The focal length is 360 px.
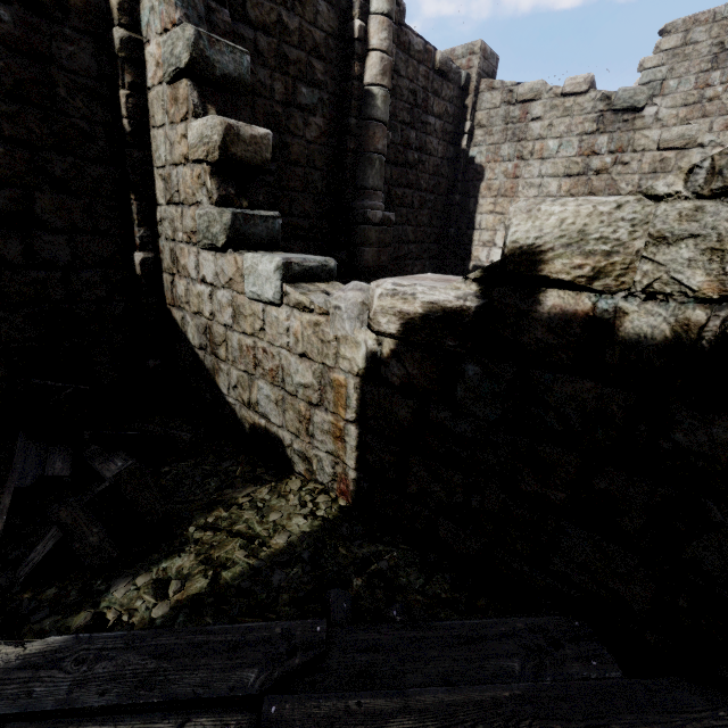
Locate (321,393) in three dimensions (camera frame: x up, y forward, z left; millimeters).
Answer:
(-289, 3621, 424)

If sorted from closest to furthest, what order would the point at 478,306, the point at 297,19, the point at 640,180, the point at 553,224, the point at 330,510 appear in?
the point at 553,224
the point at 478,306
the point at 330,510
the point at 297,19
the point at 640,180

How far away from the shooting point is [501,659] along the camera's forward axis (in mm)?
2090

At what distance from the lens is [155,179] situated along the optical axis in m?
5.17

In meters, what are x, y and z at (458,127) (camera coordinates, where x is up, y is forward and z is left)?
(7.15, 11.02, -2.88)

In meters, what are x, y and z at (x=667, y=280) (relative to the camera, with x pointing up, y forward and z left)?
(0.41, 1.79, -1.49)

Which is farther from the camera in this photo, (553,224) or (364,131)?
(364,131)

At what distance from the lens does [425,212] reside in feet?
35.8

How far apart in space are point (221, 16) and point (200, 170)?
2049 millimetres

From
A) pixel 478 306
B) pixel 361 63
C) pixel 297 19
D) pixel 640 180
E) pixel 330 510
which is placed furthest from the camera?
pixel 640 180

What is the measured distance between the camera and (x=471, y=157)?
11242 millimetres

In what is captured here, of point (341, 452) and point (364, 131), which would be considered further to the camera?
point (364, 131)

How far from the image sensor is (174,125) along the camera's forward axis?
4559mm

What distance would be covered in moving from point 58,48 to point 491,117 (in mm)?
10302

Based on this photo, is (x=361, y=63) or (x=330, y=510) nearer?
(x=330, y=510)

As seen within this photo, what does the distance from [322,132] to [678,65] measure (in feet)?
40.4

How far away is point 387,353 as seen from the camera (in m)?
2.99

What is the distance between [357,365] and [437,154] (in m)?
9.81

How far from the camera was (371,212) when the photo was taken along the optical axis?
315 inches

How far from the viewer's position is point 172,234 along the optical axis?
201 inches

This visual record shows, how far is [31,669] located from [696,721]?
345cm

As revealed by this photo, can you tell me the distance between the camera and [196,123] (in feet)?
13.7

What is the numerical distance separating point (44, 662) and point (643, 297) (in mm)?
3723
